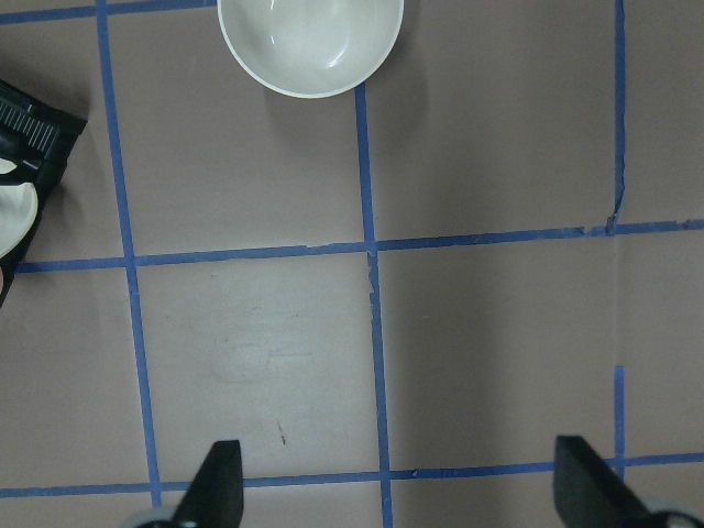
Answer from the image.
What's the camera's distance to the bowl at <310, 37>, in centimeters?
47.0 cm
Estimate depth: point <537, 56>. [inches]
18.7 in
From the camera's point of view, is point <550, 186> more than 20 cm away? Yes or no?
Yes
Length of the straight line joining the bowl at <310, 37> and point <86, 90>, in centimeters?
22.1 cm
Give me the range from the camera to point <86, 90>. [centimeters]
48.7 cm
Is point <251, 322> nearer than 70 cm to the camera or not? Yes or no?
Yes
